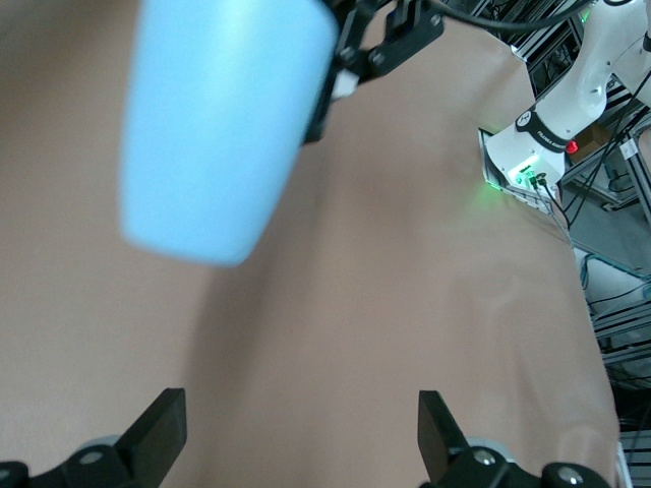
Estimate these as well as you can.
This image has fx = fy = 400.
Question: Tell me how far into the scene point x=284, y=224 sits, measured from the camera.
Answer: The z-distance from the camera to point x=284, y=224 is 61.3 centimetres.

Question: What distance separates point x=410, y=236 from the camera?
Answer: The range from the camera to point x=410, y=236 is 72.5 centimetres.

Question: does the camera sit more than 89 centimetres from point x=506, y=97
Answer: yep

